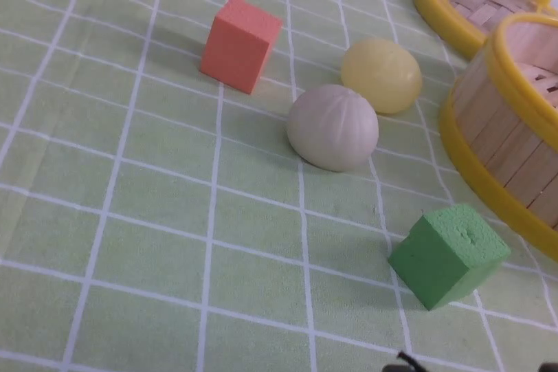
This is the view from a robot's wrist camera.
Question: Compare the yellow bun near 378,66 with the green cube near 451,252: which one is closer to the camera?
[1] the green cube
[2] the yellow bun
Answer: [1] the green cube

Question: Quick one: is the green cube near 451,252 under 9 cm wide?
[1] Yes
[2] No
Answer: [1] Yes

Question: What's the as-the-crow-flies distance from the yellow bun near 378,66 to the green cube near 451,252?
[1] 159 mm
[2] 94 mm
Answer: [1] 159 mm

